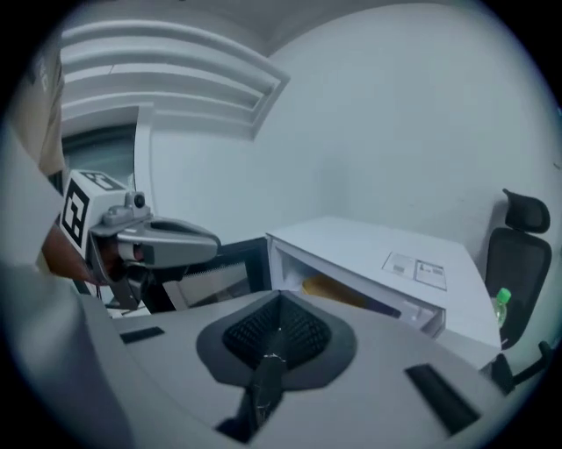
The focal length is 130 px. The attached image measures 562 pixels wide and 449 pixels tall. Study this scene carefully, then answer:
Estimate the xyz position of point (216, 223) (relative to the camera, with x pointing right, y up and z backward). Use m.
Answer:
(-0.571, 0.000, -1.099)

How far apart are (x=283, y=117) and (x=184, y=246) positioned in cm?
121.1

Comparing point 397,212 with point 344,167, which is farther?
point 344,167

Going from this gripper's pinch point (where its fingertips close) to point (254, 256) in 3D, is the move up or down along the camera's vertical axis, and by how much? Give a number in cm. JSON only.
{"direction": "down", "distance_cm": 3.0}

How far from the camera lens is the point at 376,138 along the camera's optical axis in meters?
0.55

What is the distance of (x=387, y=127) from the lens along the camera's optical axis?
49.2cm

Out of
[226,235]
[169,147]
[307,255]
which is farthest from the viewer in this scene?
[226,235]

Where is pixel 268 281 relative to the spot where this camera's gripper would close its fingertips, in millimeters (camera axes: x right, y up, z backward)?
(-29, -110, -246)

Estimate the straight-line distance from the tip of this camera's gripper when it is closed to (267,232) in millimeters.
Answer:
227

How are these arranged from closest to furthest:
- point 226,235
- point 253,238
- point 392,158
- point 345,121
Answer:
point 253,238
point 392,158
point 345,121
point 226,235

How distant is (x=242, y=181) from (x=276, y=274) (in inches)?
42.60

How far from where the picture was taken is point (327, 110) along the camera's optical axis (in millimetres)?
681

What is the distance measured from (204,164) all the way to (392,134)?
1.30m

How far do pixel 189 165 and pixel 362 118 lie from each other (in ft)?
4.02

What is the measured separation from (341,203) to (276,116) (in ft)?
3.04

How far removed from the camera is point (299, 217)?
40.45 inches

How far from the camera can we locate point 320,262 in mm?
210

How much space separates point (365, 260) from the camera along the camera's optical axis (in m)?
0.18

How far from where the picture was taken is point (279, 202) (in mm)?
1149

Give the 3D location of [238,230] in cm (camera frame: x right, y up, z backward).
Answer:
(-41.8, -6.9, -125.5)

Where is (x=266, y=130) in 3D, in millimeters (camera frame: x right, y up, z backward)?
(-136, 859, -1073)

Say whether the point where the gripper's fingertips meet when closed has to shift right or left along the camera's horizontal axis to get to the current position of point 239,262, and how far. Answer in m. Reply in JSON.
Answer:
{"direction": "left", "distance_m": 0.097}

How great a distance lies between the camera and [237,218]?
4.055ft

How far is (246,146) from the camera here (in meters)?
1.18

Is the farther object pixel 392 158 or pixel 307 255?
pixel 392 158

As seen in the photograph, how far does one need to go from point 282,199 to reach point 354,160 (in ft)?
2.09
